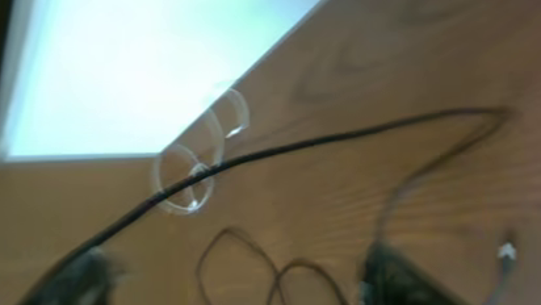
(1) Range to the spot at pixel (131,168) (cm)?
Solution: 100.2 cm
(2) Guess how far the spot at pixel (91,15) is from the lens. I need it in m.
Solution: 0.505 m
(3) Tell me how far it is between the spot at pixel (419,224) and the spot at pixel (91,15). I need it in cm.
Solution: 46.5 cm
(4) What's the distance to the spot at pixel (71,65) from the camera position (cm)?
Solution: 59.3 cm
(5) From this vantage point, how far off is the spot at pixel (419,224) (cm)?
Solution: 50.6 cm
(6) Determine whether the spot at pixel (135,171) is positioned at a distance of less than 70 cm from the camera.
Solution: no
